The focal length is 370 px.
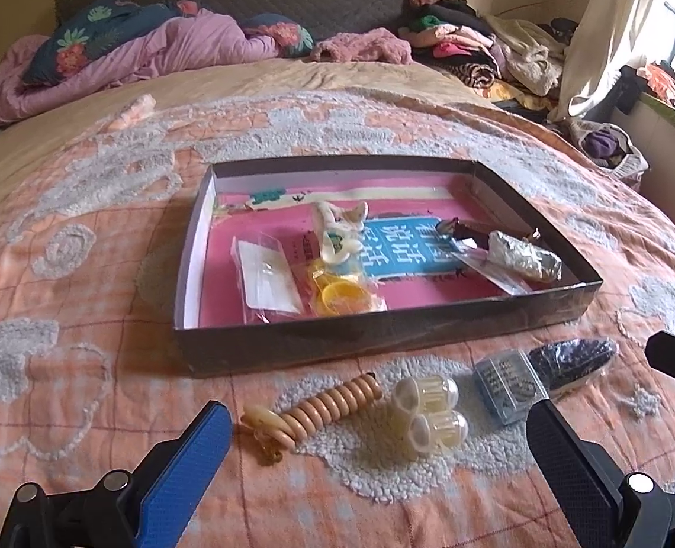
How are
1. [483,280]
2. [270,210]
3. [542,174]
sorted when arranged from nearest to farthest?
[483,280]
[270,210]
[542,174]

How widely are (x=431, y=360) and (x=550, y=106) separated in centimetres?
181.6

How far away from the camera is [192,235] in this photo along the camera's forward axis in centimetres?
25.5

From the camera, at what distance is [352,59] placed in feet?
4.287

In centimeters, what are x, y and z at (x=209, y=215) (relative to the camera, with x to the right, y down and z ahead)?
(-11.9, -5.5, 32.1)

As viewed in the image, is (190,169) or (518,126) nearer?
(190,169)

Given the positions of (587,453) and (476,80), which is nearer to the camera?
(587,453)

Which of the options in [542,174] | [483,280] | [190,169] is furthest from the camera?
[542,174]

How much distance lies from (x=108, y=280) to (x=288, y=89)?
75.1 cm

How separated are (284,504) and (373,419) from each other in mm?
69

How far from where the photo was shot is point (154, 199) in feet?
1.162

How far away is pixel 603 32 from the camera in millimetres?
1110

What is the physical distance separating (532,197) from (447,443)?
1.228 feet

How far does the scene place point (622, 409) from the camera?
18.8cm

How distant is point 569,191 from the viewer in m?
0.464

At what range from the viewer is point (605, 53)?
114.3 cm

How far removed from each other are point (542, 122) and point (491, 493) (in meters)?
1.821

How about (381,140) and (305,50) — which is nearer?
(381,140)

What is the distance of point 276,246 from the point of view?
283 millimetres

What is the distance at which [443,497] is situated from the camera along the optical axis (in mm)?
155

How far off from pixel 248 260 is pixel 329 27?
6.388 feet

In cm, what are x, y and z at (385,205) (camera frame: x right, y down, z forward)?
(4.7, -6.9, 36.1)

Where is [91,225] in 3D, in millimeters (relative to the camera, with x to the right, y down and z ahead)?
(-253, -55, 311)
